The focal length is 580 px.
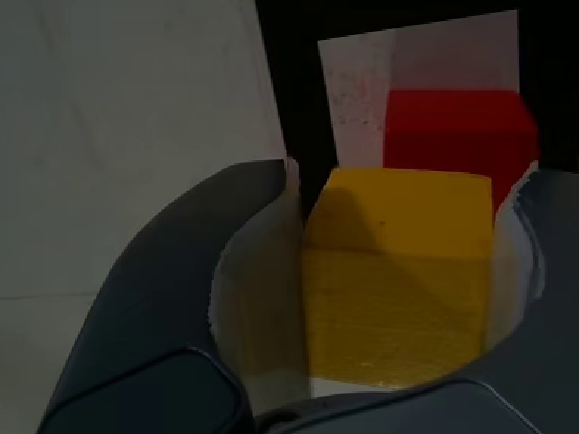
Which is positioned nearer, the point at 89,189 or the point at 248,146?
the point at 248,146

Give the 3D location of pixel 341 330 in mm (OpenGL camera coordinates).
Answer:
(11, -24, -119)

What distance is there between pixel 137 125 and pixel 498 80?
127 mm

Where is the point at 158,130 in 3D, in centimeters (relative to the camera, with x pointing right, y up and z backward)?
(-4.8, 3.2, -21.3)

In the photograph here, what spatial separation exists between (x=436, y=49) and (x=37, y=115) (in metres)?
0.149

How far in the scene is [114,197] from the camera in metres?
0.231

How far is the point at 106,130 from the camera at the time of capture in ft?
0.713

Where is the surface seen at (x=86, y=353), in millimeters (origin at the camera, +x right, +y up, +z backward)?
(-27, -18, -77)

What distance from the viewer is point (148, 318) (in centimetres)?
8.1

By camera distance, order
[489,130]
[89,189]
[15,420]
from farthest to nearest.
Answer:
[15,420], [89,189], [489,130]

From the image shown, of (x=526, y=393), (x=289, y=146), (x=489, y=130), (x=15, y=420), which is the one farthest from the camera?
(x=15, y=420)

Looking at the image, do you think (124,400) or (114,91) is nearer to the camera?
(124,400)

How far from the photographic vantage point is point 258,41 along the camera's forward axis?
7.52 inches

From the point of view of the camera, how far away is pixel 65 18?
20.0 cm

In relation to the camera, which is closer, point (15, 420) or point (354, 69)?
point (354, 69)

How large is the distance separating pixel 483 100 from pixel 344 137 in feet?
0.163

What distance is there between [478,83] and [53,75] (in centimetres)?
15.0

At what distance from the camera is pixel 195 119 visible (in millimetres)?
208

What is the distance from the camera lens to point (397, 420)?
62 millimetres

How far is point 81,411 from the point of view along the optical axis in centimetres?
7.0

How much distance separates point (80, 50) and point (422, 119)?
0.125 metres

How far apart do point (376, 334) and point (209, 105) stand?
0.117m

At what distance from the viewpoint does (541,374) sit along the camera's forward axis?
64 millimetres
